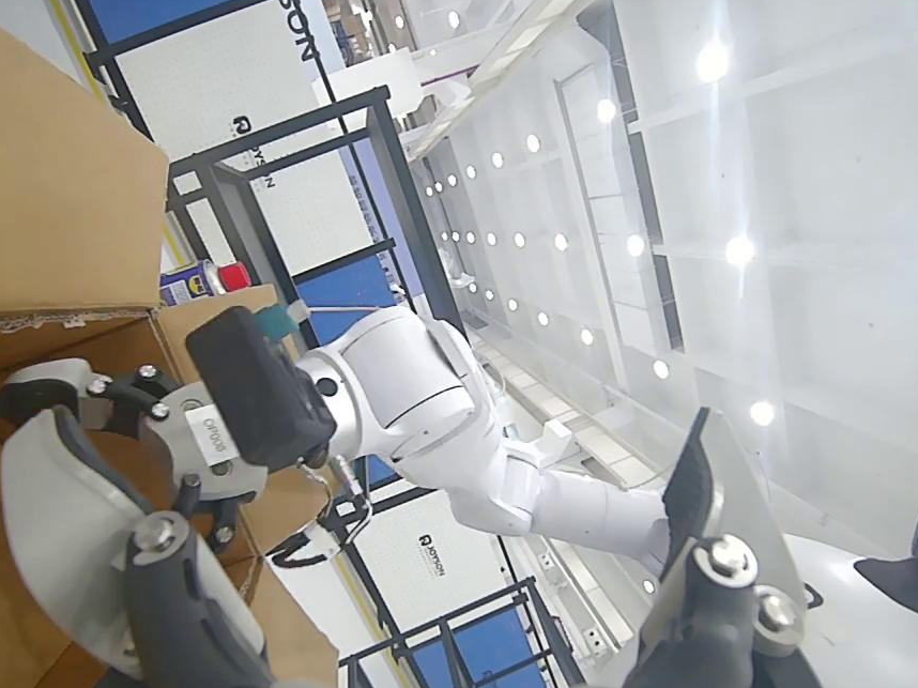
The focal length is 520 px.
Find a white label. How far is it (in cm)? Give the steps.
Pixel: (213, 455)
Endpoints: (198, 408), (223, 460)
Size in the image = √((223 - 198)² + (460 - 408)²) = 58 px
Physical size ≈ 3.3 cm
Depth = focal length · physical size / size in the image = 520 · 3.3 / 58 = 29.6 cm
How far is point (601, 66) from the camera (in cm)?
608.8
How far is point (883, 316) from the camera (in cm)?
425.7
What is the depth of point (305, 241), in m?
2.933
